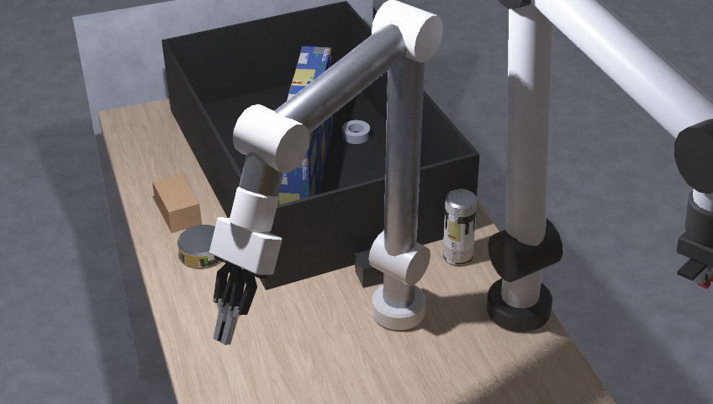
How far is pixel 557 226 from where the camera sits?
3.483 metres

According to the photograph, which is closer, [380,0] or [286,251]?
[286,251]

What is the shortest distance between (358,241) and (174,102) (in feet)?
1.902

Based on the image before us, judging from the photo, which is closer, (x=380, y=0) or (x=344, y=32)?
(x=344, y=32)

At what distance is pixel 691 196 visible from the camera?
4.487 ft

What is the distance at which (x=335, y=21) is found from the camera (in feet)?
7.854

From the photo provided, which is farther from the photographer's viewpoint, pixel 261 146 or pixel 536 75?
pixel 536 75

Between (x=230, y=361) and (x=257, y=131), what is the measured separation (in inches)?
20.16

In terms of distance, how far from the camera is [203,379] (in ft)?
5.826

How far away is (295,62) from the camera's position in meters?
2.415

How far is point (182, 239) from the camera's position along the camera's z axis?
6.522 ft

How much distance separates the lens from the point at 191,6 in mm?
2404

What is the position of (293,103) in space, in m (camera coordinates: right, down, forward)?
(-0.082, -0.126, 1.461)

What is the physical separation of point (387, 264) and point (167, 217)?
1.554 ft

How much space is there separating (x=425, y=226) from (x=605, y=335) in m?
1.292

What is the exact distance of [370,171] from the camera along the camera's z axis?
7.192 feet

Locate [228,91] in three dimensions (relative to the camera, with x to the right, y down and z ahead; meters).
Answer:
(-0.270, -0.233, 2.389)

